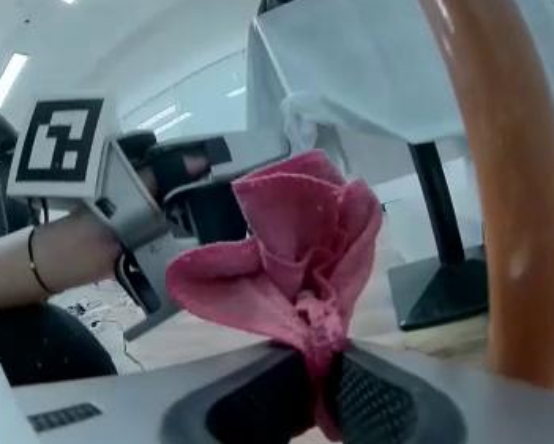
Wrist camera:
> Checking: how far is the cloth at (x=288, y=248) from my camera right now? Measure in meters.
around 0.101 m
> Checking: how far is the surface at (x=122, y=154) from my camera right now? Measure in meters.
around 0.128 m
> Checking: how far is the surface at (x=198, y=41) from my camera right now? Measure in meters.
around 2.467 m
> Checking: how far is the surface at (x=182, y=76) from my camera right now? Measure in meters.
around 2.612 m
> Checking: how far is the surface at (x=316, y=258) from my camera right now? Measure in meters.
around 0.099 m
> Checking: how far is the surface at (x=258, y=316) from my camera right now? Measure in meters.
around 0.098 m
